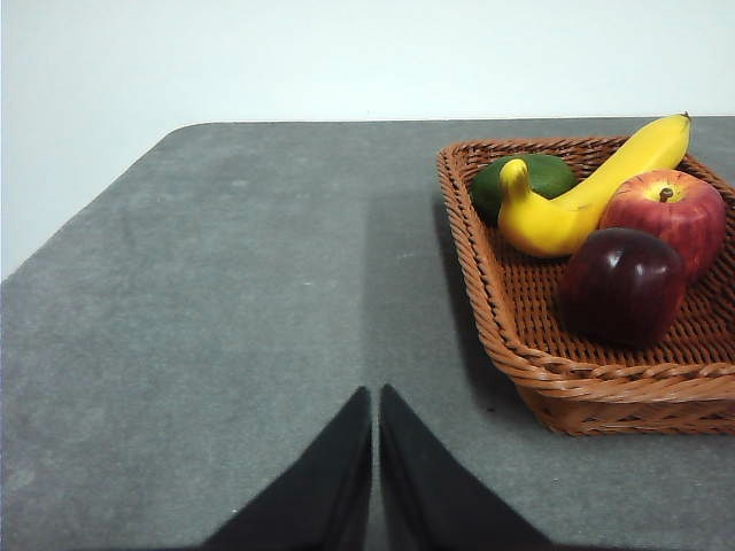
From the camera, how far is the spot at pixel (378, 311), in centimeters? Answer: 34.8
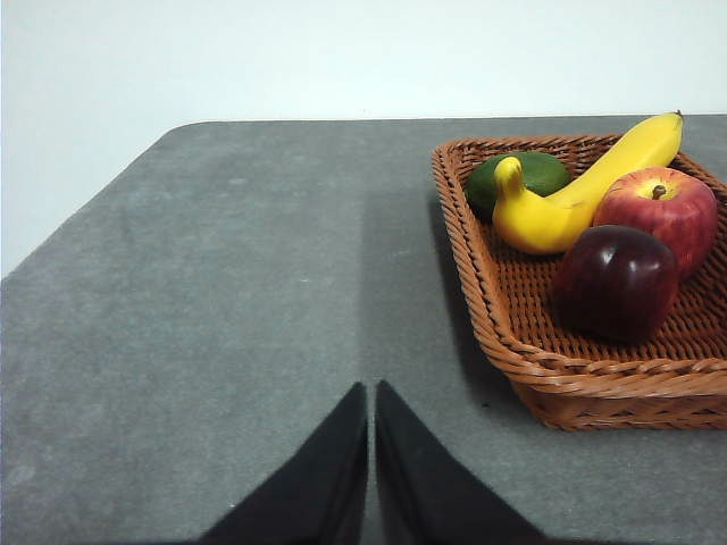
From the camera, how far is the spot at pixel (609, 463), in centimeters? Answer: 24.4
